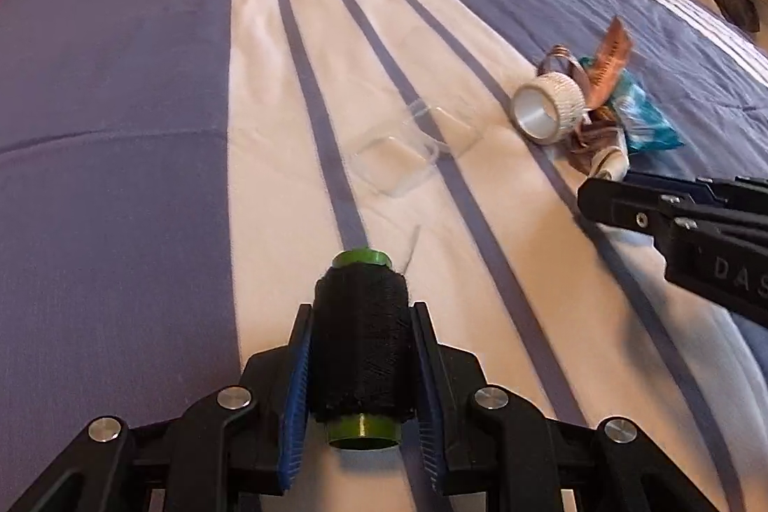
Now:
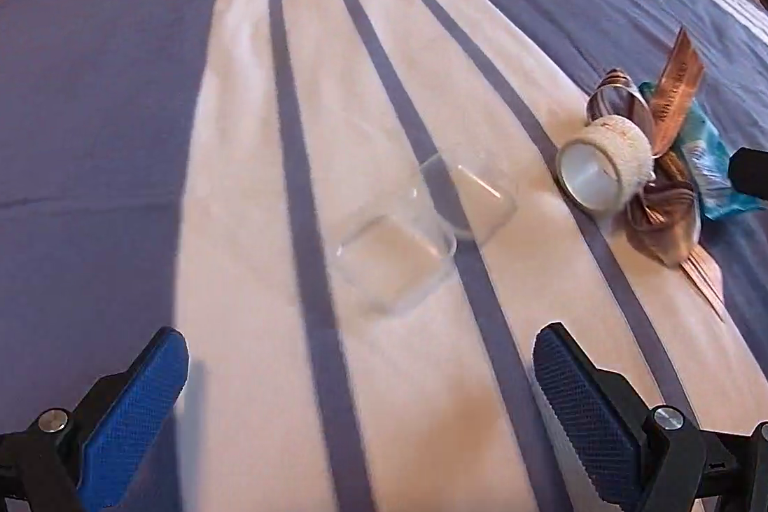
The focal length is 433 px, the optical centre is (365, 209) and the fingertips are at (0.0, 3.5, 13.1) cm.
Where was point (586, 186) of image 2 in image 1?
[533, 122]
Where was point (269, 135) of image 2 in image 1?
[292, 90]
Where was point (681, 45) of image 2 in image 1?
[614, 28]
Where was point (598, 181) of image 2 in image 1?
[542, 118]
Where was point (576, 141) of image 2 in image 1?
[524, 87]
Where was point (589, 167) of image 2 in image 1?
[535, 110]
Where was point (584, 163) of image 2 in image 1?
[532, 106]
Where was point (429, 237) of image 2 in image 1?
[418, 150]
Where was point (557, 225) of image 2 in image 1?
[513, 149]
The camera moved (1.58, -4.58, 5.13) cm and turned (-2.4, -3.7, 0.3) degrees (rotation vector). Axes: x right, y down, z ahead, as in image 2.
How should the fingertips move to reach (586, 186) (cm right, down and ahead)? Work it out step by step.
Same point in image 1: (533, 122)
Lens distortion: too large to triangulate
Depth ≈ 14.8 cm
Right of the camera ≈ 8.3 cm
Down from the camera ≈ -0.9 cm
Offset = (right, down, depth) − fingertips = (8.3, -0.9, 14.8) − (0.0, 3.5, 13.1) = (8.3, -4.4, 1.7) cm
Between the fingers? no
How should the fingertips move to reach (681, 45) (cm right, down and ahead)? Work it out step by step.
Same point in image 1: (614, 28)
Lens distortion: too large to triangulate
Depth ≈ 17.3 cm
Right of the camera ≈ 16.9 cm
Down from the camera ≈ -8.8 cm
Offset = (right, down, depth) − fingertips = (16.9, -8.8, 17.3) − (0.0, 3.5, 13.1) = (16.9, -12.3, 4.2) cm
Between the fingers? no
